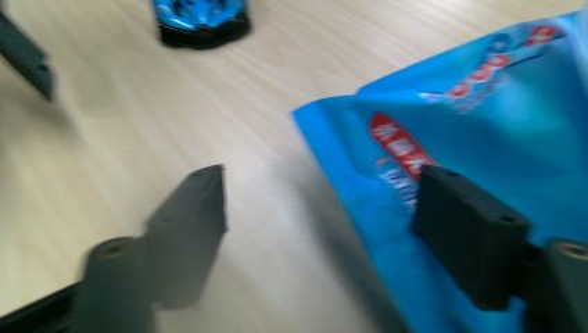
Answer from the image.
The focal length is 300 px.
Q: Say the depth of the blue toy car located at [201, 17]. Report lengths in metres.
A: 0.201 metres
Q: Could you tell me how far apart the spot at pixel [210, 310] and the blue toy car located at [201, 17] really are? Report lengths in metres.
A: 0.180 metres
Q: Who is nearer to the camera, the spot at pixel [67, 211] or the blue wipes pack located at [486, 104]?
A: the blue wipes pack located at [486, 104]
